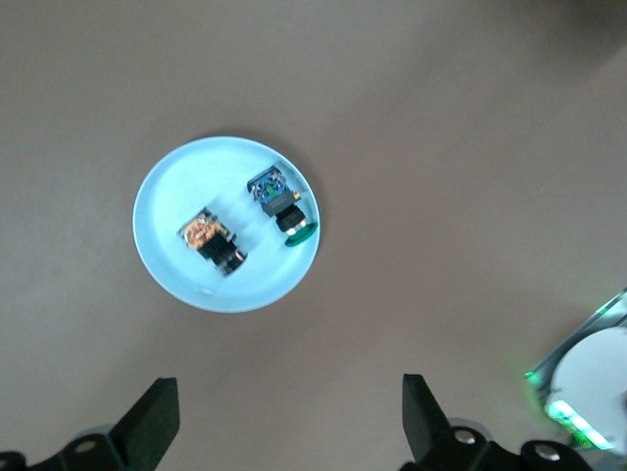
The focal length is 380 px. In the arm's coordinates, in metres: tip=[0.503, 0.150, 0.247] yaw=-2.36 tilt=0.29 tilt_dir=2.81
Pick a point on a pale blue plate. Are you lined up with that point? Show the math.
Pale blue plate: at (206, 172)
Going straight down, the gripper lands at: (274, 222)
Offset right in the picture ≈ -0.065 m
Offset up in the picture ≈ 0.050 m
Picture right, in the arm's axes = (cos(yaw), sin(yaw)) = (cos(-2.36), sin(-2.36)) = (-0.710, -0.704)
Picture up, in the arm's axes = (-sin(yaw), cos(yaw)) = (0.704, -0.710)
Move = offset right * picture right + offset up * picture up = -0.065 * (-0.710, -0.704) + 0.050 * (0.704, -0.710) = (0.081, 0.010) m
Target = tip + move = (0.503, 0.150) + (0.081, 0.010) = (0.584, 0.160) m
Length of the move = sqrt(0.081^2 + 0.010^2) = 0.082 m
Lined up (within 0.02 m)? 0.082 >= 0.02, so no
